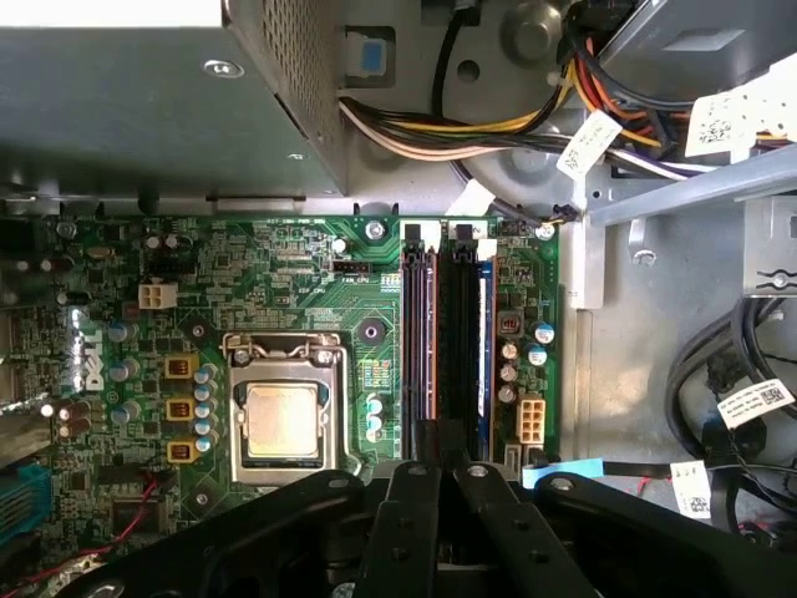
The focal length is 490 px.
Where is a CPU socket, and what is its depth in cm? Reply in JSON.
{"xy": [289, 379], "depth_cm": 21.0}
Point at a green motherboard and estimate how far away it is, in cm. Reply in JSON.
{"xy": [142, 320], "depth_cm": 21.2}
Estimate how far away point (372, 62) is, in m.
0.21
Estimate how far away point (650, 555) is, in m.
0.09
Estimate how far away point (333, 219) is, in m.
0.21
